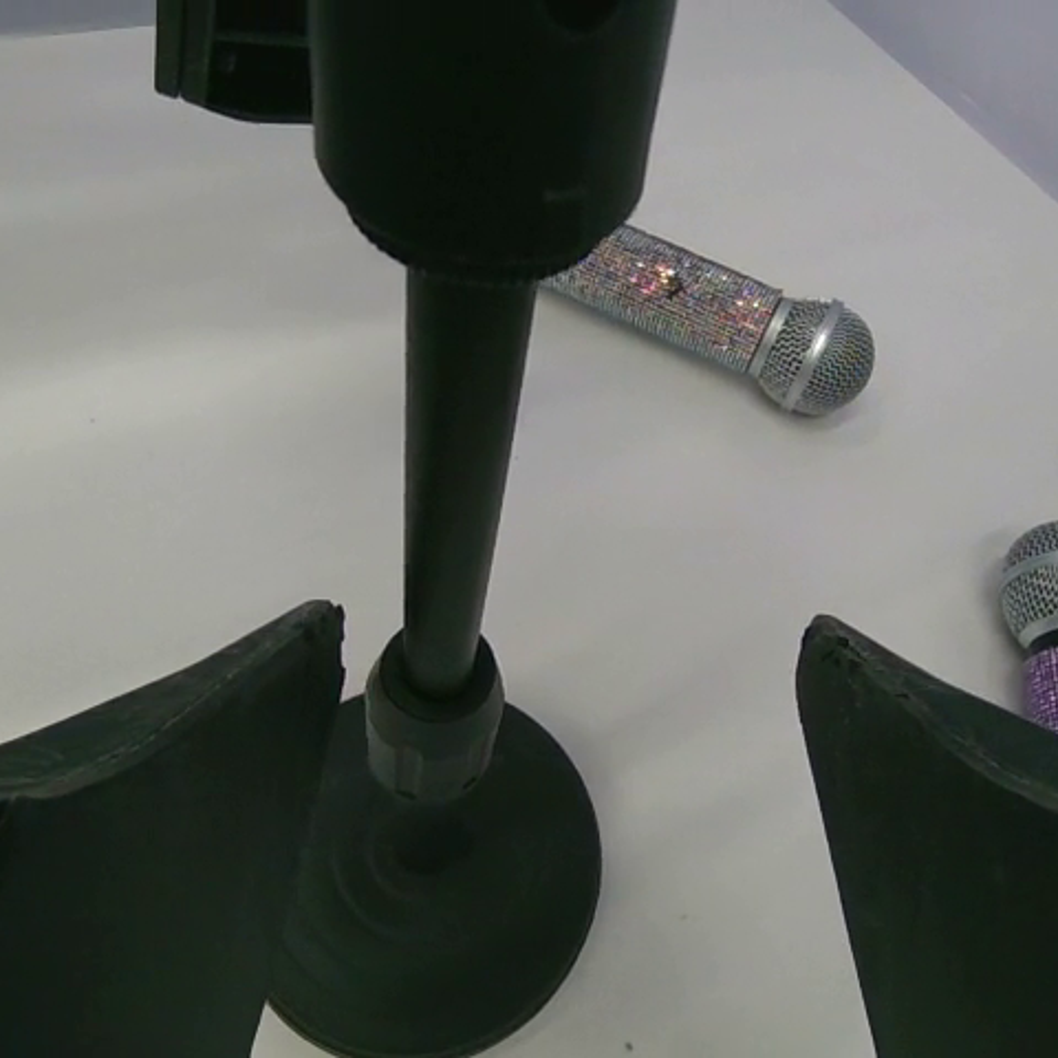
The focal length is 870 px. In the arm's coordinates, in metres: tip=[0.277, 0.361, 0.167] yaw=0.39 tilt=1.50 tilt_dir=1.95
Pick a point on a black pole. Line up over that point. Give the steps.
Black pole: pixel (448, 428)
Going straight down, the gripper lands at: (491, 851)
Error right in the image ≈ -0.022 m
Error up in the image ≈ -0.012 m (as if seen from straight overhead; perspective puts the point's pixel above the landing spot)
Image right, in the arm's axes = (cos(yaw), sin(yaw)) = (cos(0.39), sin(0.39)) = (0.925, 0.380)
Image up, in the arm's axes = (-sin(yaw), cos(yaw)) = (-0.380, 0.925)
Move = error right * image right + error up * image up = -0.022 * (0.925, 0.380) + (-0.012) * (-0.380, 0.925) = (-0.016, -0.019) m
Goal = tip + move = (0.277, 0.361) + (-0.016, -0.019) = (0.261, 0.342) m
Length of the move = sqrt((-0.016)^2 + (-0.019)^2) = 0.025 m
Already lined up (within 0.02 m)? 0.025 >= 0.02, so no
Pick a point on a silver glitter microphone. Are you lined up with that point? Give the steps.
Silver glitter microphone: pixel (810, 353)
Going straight down, the gripper lands at: (491, 851)
Error right in the image ≈ 0.115 m
Error up in the image ≈ 0.196 m
Image right, in the arm's axes = (cos(yaw), sin(yaw)) = (cos(0.39), sin(0.39)) = (0.925, 0.380)
Image up, in the arm's axes = (-sin(yaw), cos(yaw)) = (-0.380, 0.925)
Move = error right * image right + error up * image up = 0.115 * (0.925, 0.380) + 0.196 * (-0.380, 0.925) = (0.032, 0.225) m
Goal = tip + move = (0.277, 0.361) + (0.032, 0.225) = (0.309, 0.586) m
Length of the move = sqrt(0.032^2 + 0.225^2) = 0.227 m
Lined up (within 0.02 m)? 0.227 >= 0.02, so no
